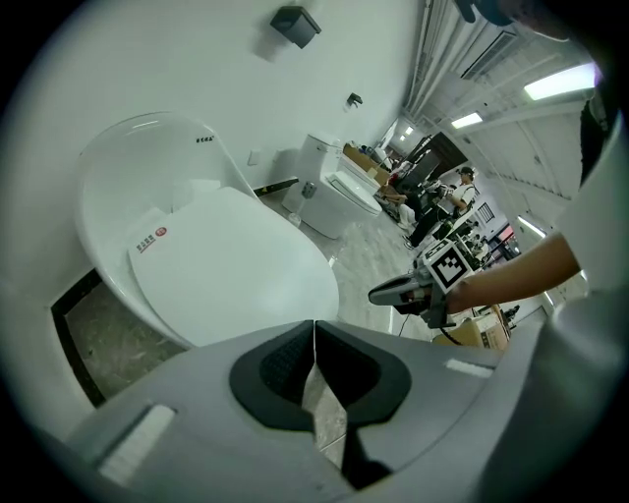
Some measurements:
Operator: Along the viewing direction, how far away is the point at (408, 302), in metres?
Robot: 0.247 metres
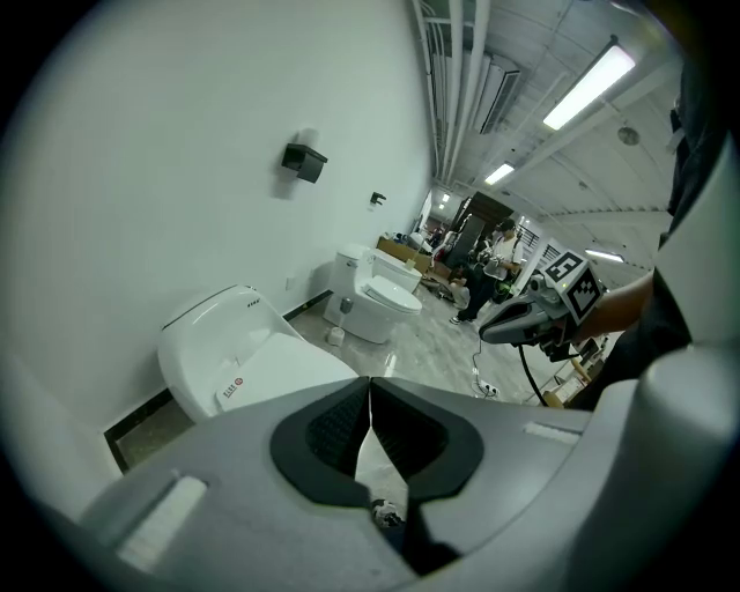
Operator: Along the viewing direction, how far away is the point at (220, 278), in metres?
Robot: 0.597 metres
